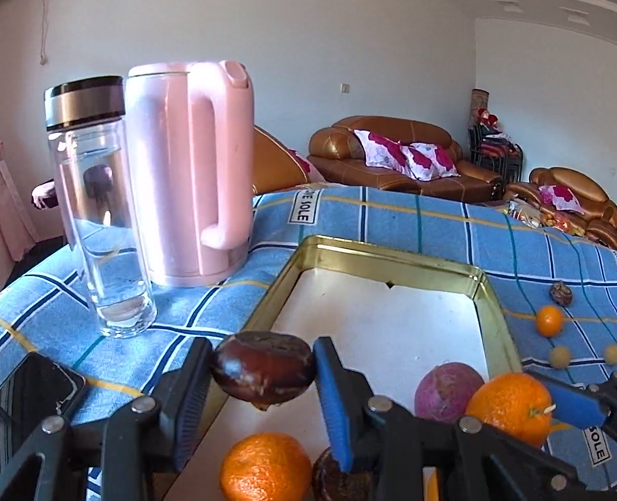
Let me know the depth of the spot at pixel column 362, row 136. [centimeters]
Around 248.0 centimeters.
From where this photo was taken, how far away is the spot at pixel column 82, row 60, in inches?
Around 55.5 inches.
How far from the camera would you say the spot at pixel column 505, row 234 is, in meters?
Around 0.391 meters.
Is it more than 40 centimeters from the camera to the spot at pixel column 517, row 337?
No.
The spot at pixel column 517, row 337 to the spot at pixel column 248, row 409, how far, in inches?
Around 10.9 inches.
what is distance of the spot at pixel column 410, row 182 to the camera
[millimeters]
Around 2235 millimeters.
